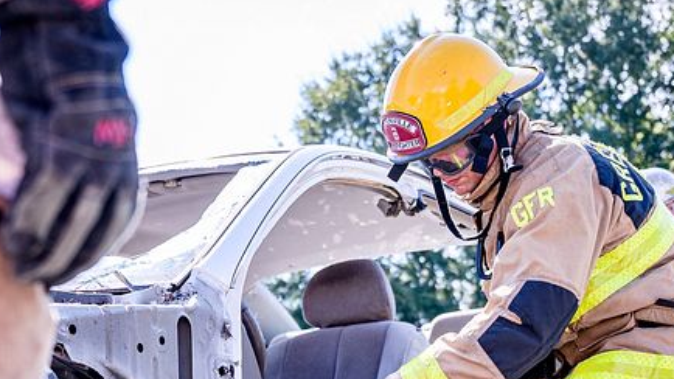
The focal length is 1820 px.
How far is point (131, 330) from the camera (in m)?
3.326
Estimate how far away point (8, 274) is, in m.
1.923
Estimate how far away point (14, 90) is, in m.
1.919
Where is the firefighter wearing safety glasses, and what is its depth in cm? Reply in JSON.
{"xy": [564, 358], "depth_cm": 383.4}
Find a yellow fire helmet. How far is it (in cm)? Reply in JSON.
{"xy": [448, 93], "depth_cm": 376.6}
